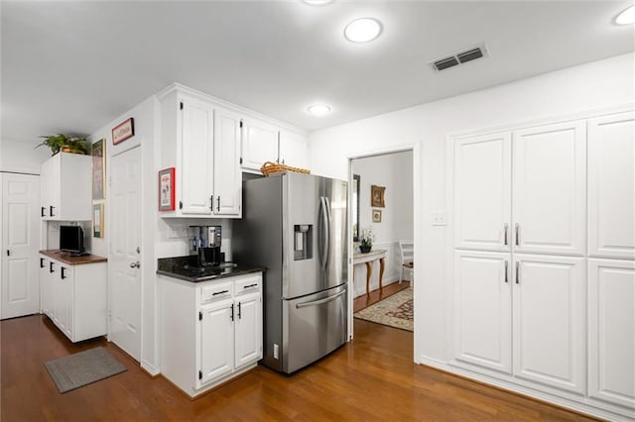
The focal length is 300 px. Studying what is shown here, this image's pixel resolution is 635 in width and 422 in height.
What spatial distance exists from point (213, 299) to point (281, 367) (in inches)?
35.9

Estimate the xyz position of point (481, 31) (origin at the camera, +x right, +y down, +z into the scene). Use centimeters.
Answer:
(101, -111, 184)

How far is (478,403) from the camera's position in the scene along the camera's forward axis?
7.57ft

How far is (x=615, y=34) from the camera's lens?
6.15 ft

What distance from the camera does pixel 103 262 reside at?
3.53 meters

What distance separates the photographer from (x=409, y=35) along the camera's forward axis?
6.11 ft

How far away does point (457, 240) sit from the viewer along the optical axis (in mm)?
2738

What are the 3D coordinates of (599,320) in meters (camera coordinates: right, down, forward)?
(2.02, 0.78, 2.13)

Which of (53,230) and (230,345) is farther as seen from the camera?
(53,230)

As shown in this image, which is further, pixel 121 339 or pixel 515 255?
pixel 121 339

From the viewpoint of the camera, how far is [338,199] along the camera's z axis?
333 cm

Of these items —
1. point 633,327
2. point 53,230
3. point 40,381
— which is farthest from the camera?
point 53,230

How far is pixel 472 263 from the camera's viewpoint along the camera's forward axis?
267 cm

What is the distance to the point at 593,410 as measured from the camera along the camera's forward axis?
215cm

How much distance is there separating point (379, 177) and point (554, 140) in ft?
12.9

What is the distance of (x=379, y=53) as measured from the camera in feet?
6.81

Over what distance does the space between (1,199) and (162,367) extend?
12.3 ft

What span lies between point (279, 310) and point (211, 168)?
1.47 m

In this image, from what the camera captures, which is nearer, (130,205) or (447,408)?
(447,408)

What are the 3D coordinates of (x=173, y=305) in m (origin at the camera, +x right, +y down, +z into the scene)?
(-1.25, 0.82, 2.58)

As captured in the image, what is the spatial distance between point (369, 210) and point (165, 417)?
4.54 m

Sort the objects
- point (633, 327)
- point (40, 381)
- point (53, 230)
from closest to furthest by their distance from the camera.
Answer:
point (633, 327)
point (40, 381)
point (53, 230)

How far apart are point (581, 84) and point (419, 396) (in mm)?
2712
